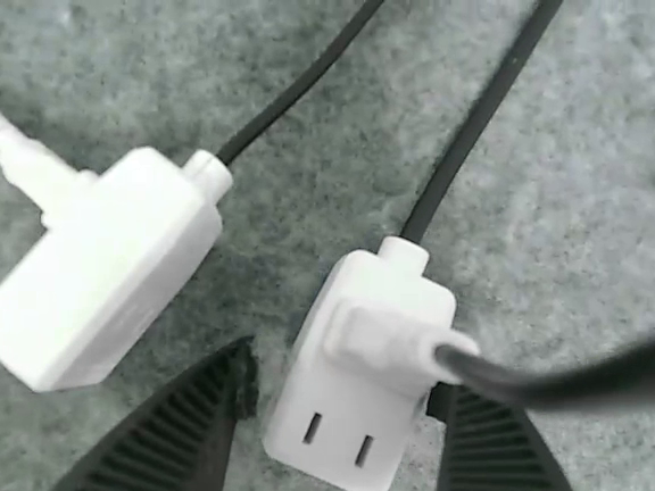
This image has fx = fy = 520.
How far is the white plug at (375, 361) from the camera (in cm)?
11.0
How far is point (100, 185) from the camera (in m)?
0.102
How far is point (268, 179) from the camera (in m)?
0.132
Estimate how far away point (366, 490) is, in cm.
10.8
